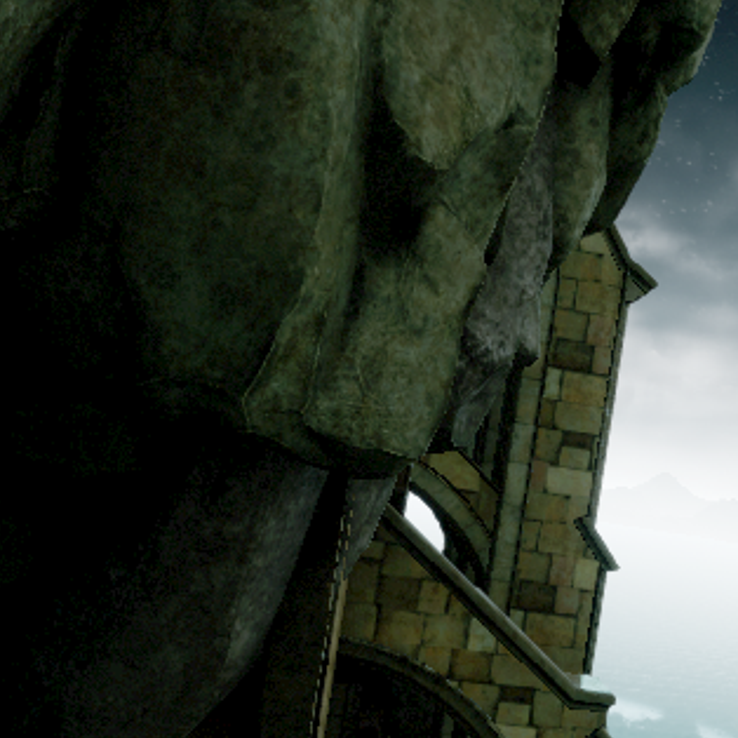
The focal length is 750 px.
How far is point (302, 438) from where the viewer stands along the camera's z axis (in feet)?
21.2

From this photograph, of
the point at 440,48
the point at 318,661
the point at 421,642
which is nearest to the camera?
the point at 440,48

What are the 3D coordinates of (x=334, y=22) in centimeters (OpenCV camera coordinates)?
(-18, -240, 582)

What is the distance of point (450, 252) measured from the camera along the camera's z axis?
22.7ft

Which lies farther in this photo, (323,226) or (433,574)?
(433,574)

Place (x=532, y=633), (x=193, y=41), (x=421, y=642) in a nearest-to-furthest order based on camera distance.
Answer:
(x=193, y=41)
(x=421, y=642)
(x=532, y=633)

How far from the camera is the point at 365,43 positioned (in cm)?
614

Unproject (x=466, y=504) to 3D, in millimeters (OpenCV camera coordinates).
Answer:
(2172, 2984, 15934)

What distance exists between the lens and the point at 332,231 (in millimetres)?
6122

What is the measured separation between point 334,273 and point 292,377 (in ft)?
2.90

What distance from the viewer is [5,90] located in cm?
519

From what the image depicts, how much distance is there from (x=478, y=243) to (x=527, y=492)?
9385 mm

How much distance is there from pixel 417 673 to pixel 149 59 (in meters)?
9.26

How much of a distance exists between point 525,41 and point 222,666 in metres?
6.46

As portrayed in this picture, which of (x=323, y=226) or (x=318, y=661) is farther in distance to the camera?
(x=318, y=661)

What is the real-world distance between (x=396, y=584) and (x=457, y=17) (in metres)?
8.00

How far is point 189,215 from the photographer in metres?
5.96

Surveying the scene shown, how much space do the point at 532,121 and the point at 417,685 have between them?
8.53m

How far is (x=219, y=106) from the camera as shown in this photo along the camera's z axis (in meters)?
5.74

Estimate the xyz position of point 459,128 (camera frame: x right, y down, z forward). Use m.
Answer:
(0.82, -1.98, 6.67)

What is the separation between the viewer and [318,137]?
19.1 feet

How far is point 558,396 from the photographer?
16.1 m

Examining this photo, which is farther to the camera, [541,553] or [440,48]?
[541,553]
